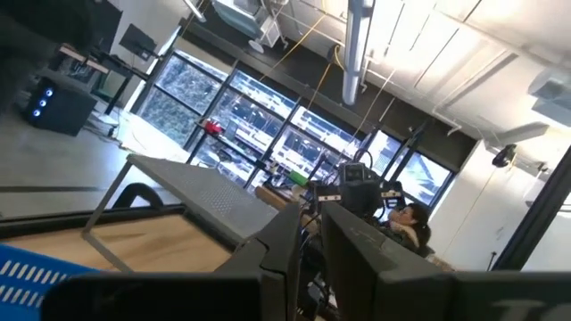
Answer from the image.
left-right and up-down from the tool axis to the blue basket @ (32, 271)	27.1 centimeters left, then 14.9 centimeters down.
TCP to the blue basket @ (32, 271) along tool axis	14.0 centimeters.
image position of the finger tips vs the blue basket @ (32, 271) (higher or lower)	Higher.
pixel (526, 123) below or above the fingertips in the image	Above.
